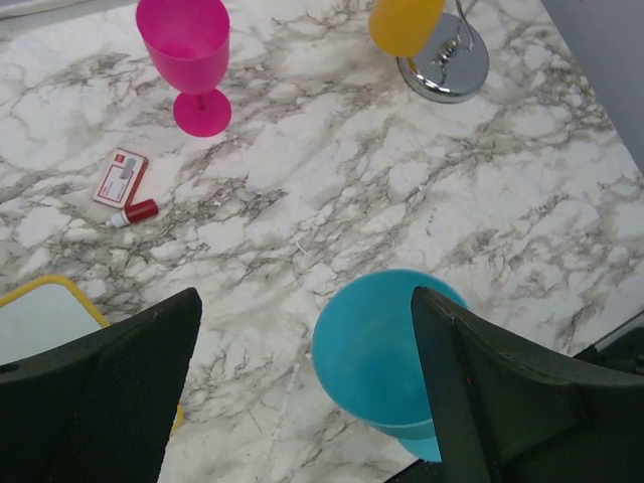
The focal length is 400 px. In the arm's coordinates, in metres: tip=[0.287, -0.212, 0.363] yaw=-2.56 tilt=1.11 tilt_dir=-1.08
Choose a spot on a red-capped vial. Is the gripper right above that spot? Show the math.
Red-capped vial: at (144, 210)
Where the gripper would land: (264, 326)
Gap right in the picture ≈ -0.146 m
Gap up in the picture ≈ 0.133 m
Picture right, in the arm's axes = (cos(yaw), sin(yaw)) = (cos(-2.56), sin(-2.56)) = (-0.836, -0.549)
Picture up, in the arm's axes = (-sin(yaw), cos(yaw)) = (0.549, -0.836)
Move = gap right · picture right + gap up · picture up = -0.146 · (-0.836, -0.549) + 0.133 · (0.549, -0.836) = (0.195, -0.031) m
Goal = tip + move = (0.287, -0.212) + (0.195, -0.031) = (0.482, -0.243) m
Length of the move = √(0.195² + (-0.031)²) = 0.197 m
Lined up (within 0.02 m)? 0.197 ≥ 0.02, so no
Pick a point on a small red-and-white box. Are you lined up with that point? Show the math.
Small red-and-white box: at (115, 191)
Where the gripper would land: (264, 326)
Gap right in the picture ≈ -0.181 m
Gap up in the picture ≈ 0.155 m
Picture right, in the arm's axes = (cos(yaw), sin(yaw)) = (cos(-2.56), sin(-2.56)) = (-0.836, -0.549)
Picture up, in the arm's axes = (-sin(yaw), cos(yaw)) = (0.549, -0.836)
Move = gap right · picture right + gap up · picture up = -0.181 · (-0.836, -0.549) + 0.155 · (0.549, -0.836) = (0.236, -0.030) m
Goal = tip + move = (0.287, -0.212) + (0.236, -0.030) = (0.523, -0.242) m
Length of the move = √(0.236² + (-0.030)²) = 0.238 m
Lined up (within 0.02 m)? 0.238 ≥ 0.02, so no
